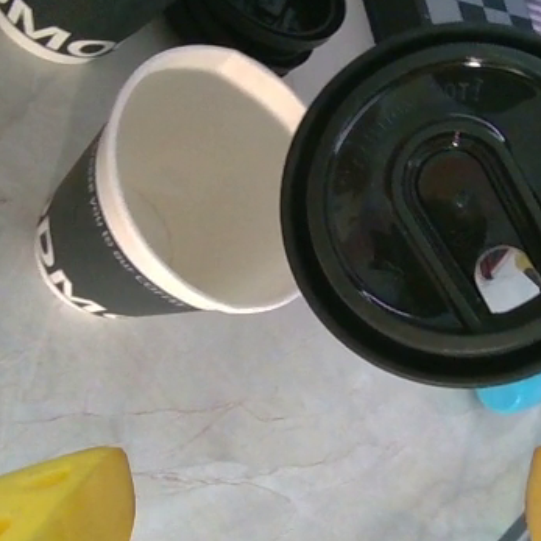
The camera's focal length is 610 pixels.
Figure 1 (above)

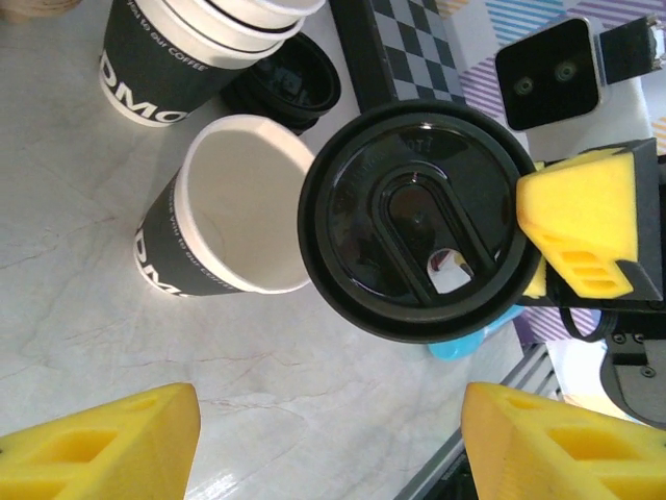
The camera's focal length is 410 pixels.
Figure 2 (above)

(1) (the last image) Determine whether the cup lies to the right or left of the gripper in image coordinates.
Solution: Left
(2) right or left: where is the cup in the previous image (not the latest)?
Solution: Left
